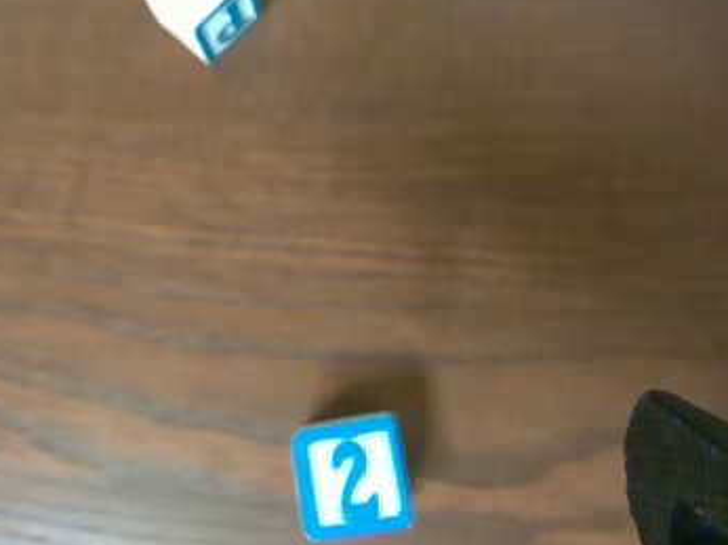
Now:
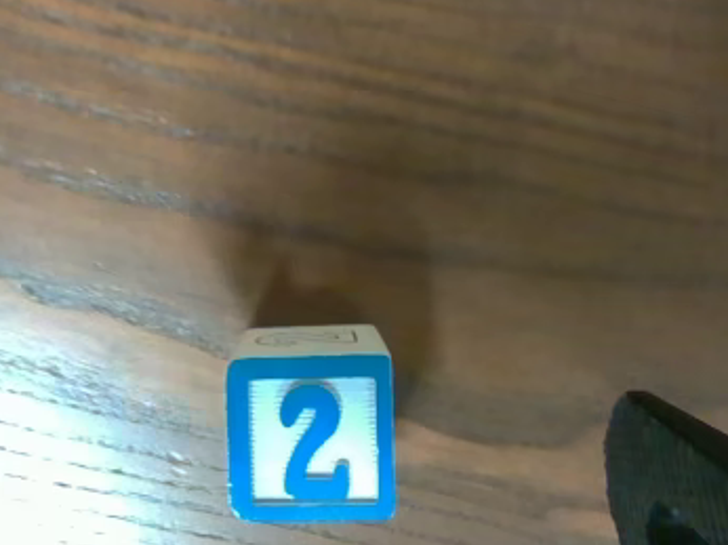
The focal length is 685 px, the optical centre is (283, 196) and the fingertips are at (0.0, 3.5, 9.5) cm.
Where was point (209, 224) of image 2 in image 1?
[270, 359]
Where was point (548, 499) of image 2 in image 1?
[532, 525]
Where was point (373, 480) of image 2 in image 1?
[395, 503]
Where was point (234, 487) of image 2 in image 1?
[306, 519]
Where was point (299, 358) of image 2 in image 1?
[339, 425]
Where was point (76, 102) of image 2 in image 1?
[176, 291]
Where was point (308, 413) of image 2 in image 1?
[348, 461]
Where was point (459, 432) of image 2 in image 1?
[460, 481]
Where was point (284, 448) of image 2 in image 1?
[336, 488]
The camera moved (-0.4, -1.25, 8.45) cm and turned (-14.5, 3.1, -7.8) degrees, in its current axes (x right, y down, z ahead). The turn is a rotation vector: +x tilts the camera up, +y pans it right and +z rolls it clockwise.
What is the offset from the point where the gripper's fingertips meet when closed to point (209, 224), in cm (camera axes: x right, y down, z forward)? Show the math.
Same point in image 1: (270, 359)
Lens distortion: small
Corrected for the turn = (270, 359) rotated by (14.5, -3.1, 7.8) degrees = (224, 178)
Disparity in y = 178 - 224 = -46 px
Pixels from centre = 178 - 196 = -18 px
Depth = (focal length * move down - pixels from centre * move ahead) / disparity = (685 * (-1.25) - (-18) * 8.45) / (-46) = (-856.25 - (-152.1)) / (-46) = -704.15 / (-46) = 15.3 cm
Right of the camera = (x - centre x) * depth / focal length = (209 - 283) * 15.3 / 685 = -1.7 cm
Down from the camera = (y - centre y) * depth / focal length = (224 - 196) * 15.3 / 685 = 0.6 cm
Offset = (right, down, depth) - fingertips = (-1.7, 0.6, 15.3) - (0.0, 3.5, 9.5) = (-1.7, -2.9, 5.8) cm
Is that point where the fingertips would close? no
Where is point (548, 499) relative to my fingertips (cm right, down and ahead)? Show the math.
Same point in image 1: (532, 525)
Lens distortion: small
Corrected for the turn = (532, 525) rotated by (14.5, -3.1, 7.8) degrees = (441, 353)
Disparity in y = 353 - 499 = -146 px
Pixels from centre = 353 - 196 = 157 px
Depth = (focal length * move down - pixels from centre * move ahead) / disparity = (685 * (-1.25) - 157 * 8.45) / (-146) = (-856.25 - 1326.65) / (-146) = -2182.9 / (-146) = 15.0 cm
Right of the camera = (x - centre x) * depth / focal length = (548 - 283) * 15.0 / 685 = 5.8 cm
Down from the camera = (y - centre y) * depth / focal length = (499 - 196) * 15.0 / 685 = 6.6 cm
Offset = (right, down, depth) - fingertips = (5.8, 6.6, 15.0) - (0.0, 3.5, 9.5) = (5.8, 3.1, 5.5) cm
Is that point where the fingertips would close? no
